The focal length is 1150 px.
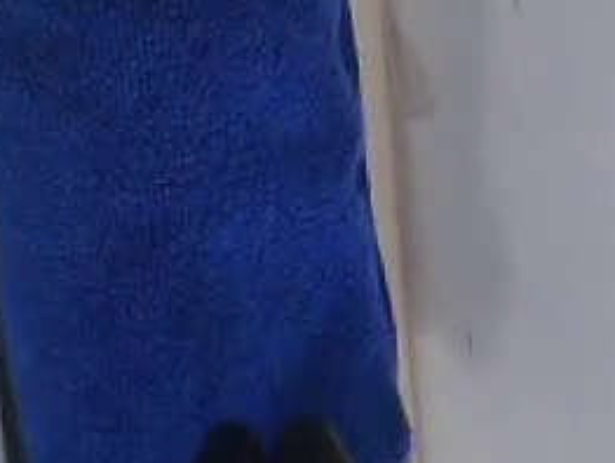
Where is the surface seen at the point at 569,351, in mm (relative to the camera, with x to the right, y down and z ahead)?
(50, 23, 222)

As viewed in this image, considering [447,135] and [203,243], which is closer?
[203,243]

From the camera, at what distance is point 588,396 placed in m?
0.221

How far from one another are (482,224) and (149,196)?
3.32 inches

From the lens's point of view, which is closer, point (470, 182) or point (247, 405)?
point (247, 405)

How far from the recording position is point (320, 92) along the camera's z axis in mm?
191

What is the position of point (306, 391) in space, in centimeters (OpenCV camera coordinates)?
(0.0, 2.7, 19.6)

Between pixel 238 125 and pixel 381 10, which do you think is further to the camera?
pixel 381 10

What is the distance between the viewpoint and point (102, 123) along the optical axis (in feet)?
0.563

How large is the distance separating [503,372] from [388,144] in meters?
0.054

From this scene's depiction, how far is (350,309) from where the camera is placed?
20.4 centimetres

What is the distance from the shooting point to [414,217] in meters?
0.251

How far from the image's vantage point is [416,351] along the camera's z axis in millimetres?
260

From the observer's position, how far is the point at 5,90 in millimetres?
172

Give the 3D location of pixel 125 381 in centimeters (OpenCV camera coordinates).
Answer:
(-2.8, 2.3, 17.8)

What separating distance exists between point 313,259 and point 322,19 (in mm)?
40

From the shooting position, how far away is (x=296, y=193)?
7.43 inches

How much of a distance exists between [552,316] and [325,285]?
0.168ft

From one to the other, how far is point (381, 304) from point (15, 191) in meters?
0.073

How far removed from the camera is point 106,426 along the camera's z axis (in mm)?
179

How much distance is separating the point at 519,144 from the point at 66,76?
92mm
